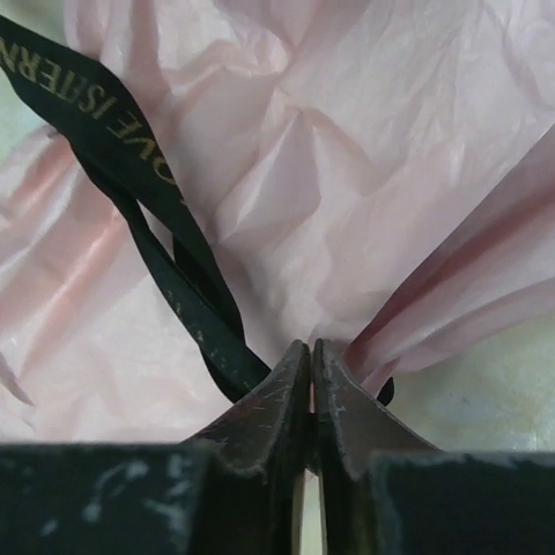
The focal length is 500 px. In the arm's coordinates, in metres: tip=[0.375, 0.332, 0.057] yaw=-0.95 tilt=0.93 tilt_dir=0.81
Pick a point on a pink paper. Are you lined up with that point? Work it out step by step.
Pink paper: at (360, 120)
Where the gripper would land if lowered straight down: (338, 340)
Offset right in the picture ≈ 0.015 m
Offset up in the picture ≈ 0.067 m
Picture right, in the arm's axes = (cos(yaw), sin(yaw)) = (cos(-0.95), sin(-0.95)) = (0.582, -0.813)
Picture up, in the arm's axes = (-sin(yaw), cos(yaw)) = (0.813, 0.582)
Move = offset right · picture right + offset up · picture up = 0.015 · (0.582, -0.813) + 0.067 · (0.813, 0.582) = (0.063, 0.027) m
Target = tip + move = (0.375, 0.332) + (0.063, 0.027) = (0.438, 0.359) m
Distance to move = √(0.063² + 0.027²) = 0.069 m
Lined up (within 0.02 m)? 0.069 ≥ 0.02, so no
